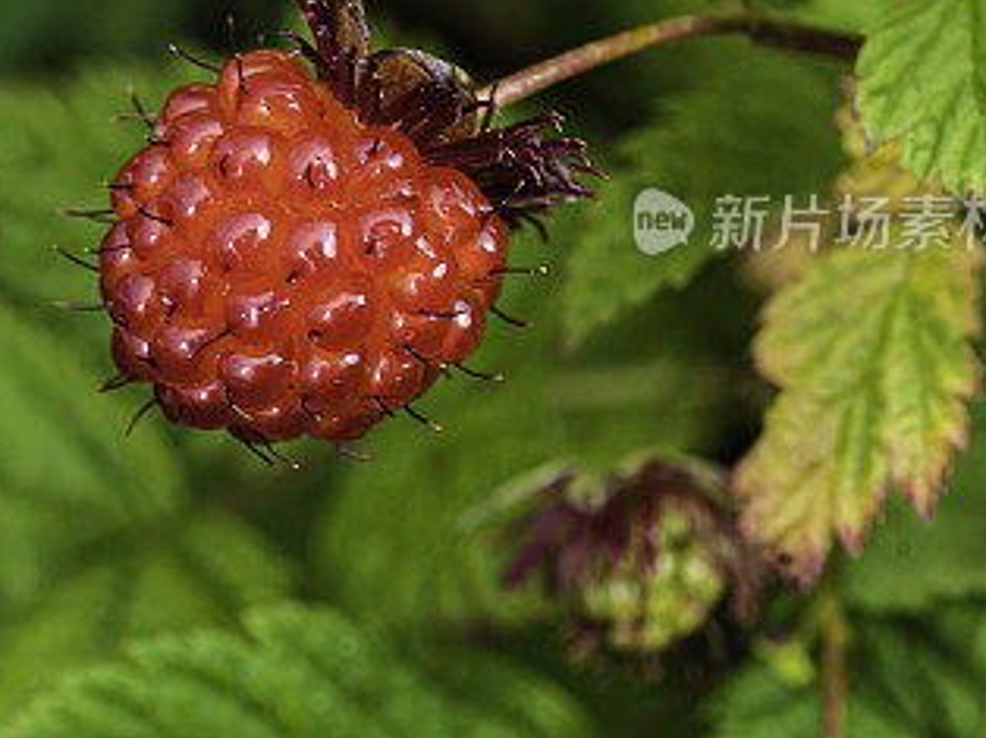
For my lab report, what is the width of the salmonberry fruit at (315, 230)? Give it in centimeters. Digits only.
2.1
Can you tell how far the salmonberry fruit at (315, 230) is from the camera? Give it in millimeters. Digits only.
149
